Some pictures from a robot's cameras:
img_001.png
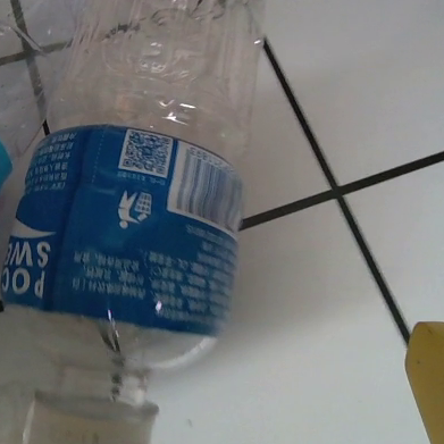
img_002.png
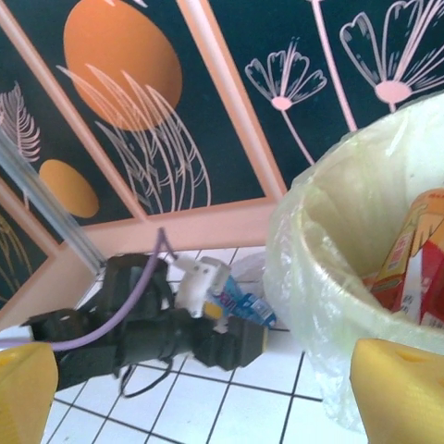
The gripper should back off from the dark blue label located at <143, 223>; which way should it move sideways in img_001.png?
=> right
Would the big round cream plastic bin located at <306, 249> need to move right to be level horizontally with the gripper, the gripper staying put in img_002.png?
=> no
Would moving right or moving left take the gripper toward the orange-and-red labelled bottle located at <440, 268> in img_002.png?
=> right
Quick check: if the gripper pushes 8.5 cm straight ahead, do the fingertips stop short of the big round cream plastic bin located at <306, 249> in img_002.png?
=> yes
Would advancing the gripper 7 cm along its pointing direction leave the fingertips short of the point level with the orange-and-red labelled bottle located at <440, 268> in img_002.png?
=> yes
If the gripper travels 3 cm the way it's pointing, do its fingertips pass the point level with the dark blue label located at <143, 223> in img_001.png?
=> yes
